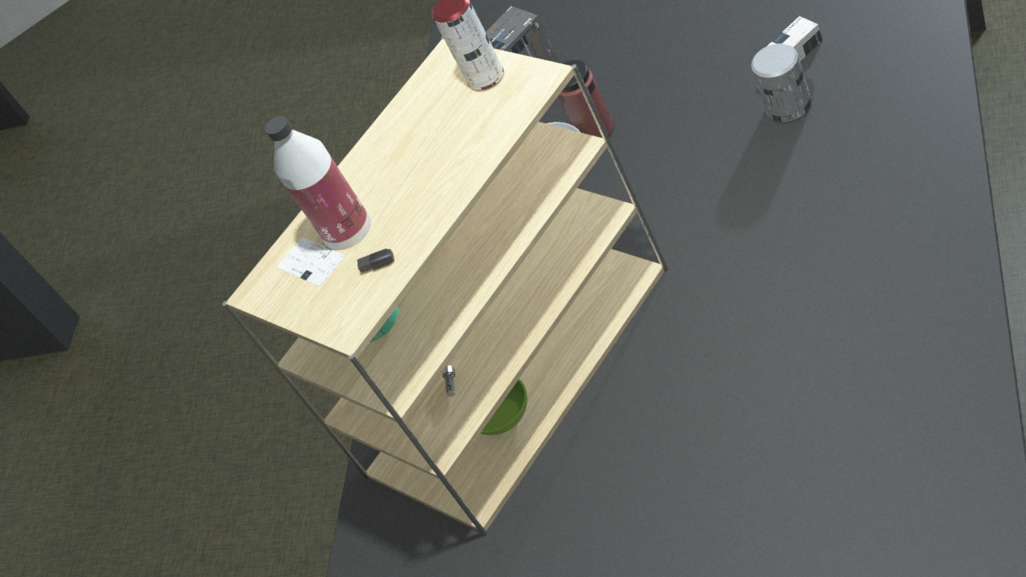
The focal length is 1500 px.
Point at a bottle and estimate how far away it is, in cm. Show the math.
Position in the image: (317, 186)
Opposite edges: (292, 196), (336, 166)
Span in the image = √((336 - 292)² + (196 - 166)²) = 53 px
Real span ≈ 6.6 cm
Distance = focal length × real span / span in the image = 1500 × 6.6 / 53 = 186.8 cm
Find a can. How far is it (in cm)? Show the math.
Position in the image: (781, 82)
Opposite edges: (770, 46), (792, 120)
Span in the image = √((792 - 770)² + (120 - 46)²) = 77 px
Real span ≈ 12.5 cm
Distance = focal length × real span / span in the image = 1500 × 12.5 / 77 = 243.5 cm
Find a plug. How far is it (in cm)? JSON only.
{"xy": [375, 260], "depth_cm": 187.3}
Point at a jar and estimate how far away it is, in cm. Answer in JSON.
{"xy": [579, 105], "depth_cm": 246.3}
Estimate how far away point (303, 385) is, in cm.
359.2
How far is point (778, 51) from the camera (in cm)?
235.2
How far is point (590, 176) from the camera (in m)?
2.491
